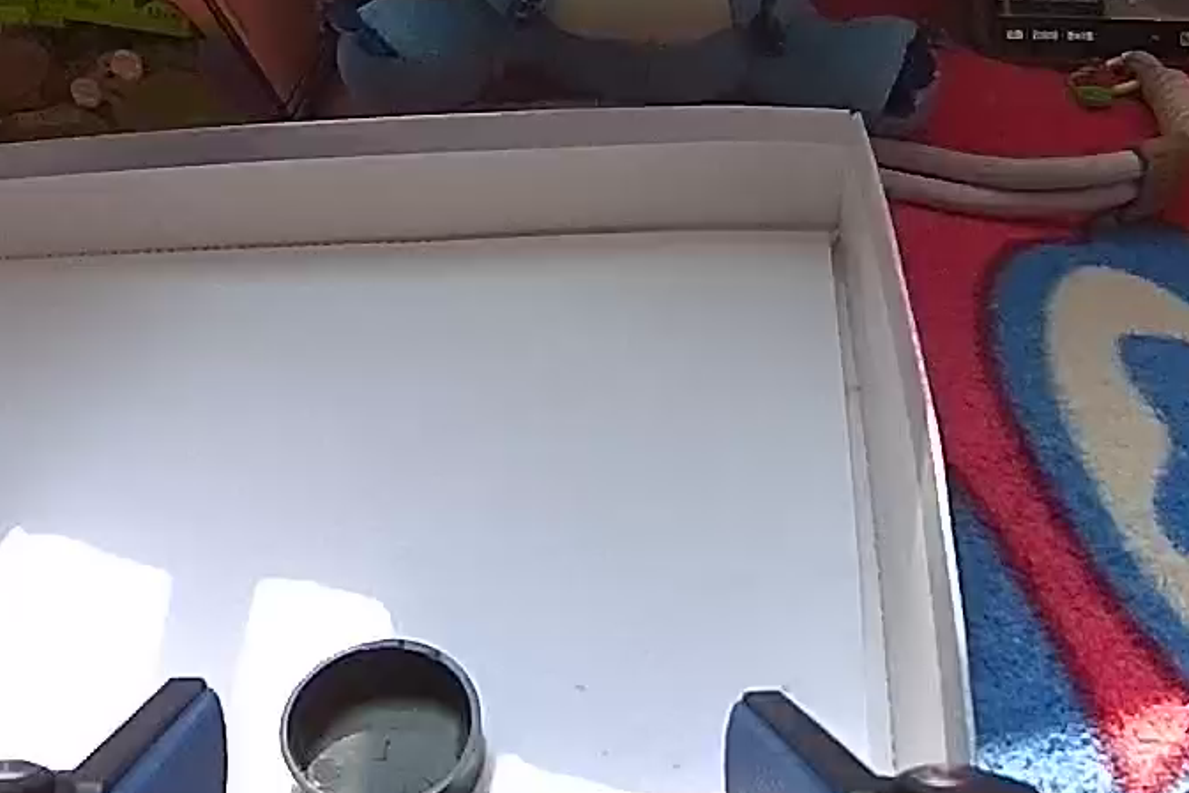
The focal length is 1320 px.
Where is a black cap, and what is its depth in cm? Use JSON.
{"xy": [380, 735], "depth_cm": 21.9}
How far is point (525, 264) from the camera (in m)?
0.308
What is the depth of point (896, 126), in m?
0.321
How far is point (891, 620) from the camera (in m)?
0.222
